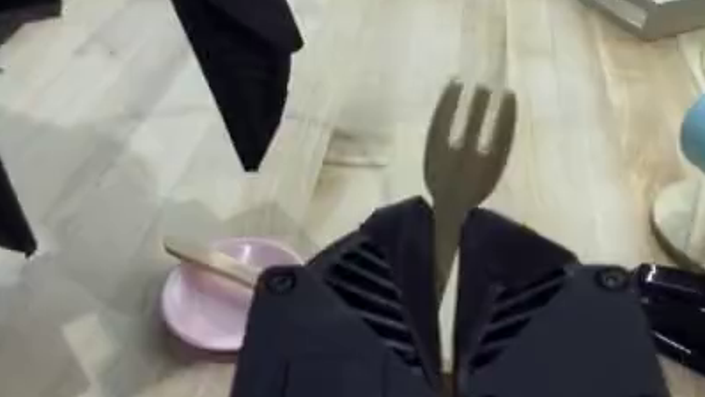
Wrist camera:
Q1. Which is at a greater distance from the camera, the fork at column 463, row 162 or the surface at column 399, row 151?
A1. the surface at column 399, row 151

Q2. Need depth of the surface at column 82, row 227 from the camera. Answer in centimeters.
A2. approximately 42.4 cm

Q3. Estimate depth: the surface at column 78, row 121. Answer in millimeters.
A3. approximately 507 mm

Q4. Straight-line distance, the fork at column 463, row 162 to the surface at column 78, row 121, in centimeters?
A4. approximately 39.7 cm

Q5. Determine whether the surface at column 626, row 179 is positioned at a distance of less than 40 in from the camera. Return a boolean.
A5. true

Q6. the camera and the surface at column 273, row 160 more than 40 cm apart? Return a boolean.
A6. true

